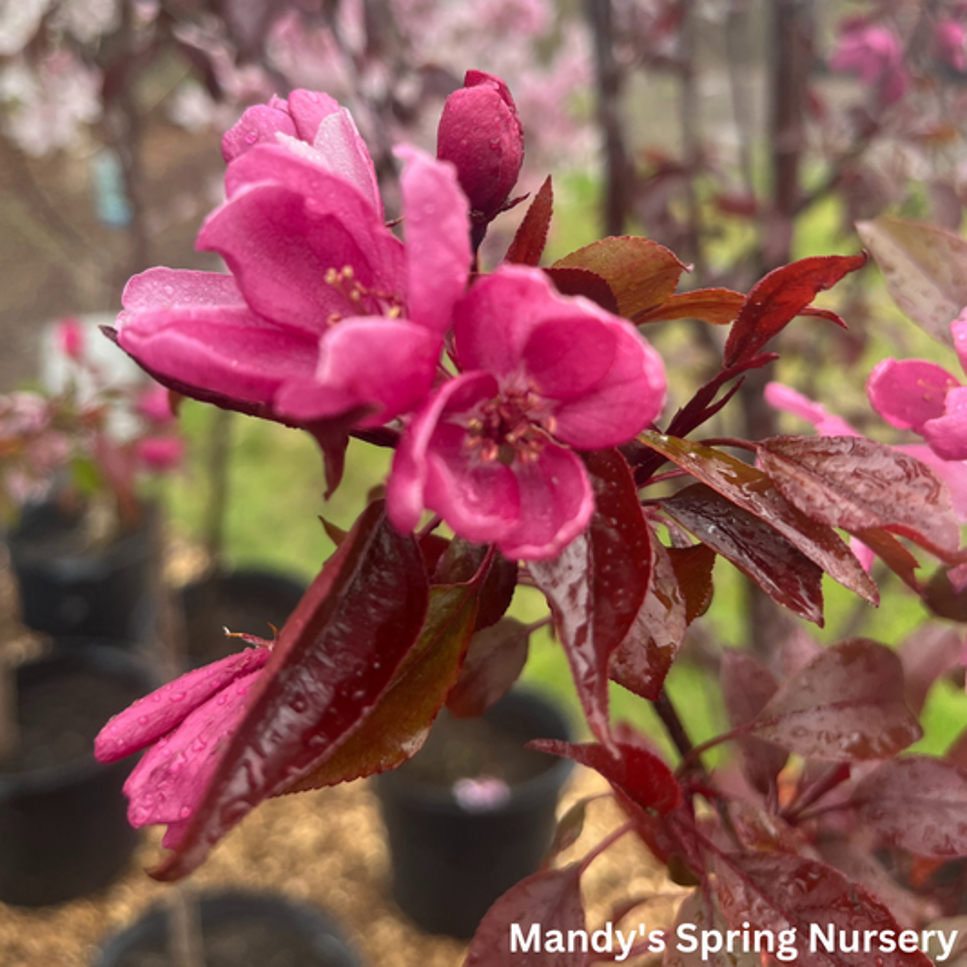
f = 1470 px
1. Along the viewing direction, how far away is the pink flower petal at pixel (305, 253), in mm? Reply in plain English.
The distance from the camera to the pink flower petal at pixel (305, 253) is 178 mm.
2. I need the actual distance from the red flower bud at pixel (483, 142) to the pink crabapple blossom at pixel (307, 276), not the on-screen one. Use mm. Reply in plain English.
Measured in 3D, the distance from the red flower bud at pixel (483, 142) to the pink crabapple blossom at pixel (307, 276) is 30 mm.
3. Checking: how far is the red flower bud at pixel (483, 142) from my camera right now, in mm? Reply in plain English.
Along the camera's viewing axis, the red flower bud at pixel (483, 142) is 190 mm out.
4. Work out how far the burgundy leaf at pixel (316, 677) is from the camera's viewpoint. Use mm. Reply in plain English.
From the lens, the burgundy leaf at pixel (316, 677) is about 168 mm away.
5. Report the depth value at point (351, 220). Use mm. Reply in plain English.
Point (351, 220) has a depth from the camera of 176 mm.
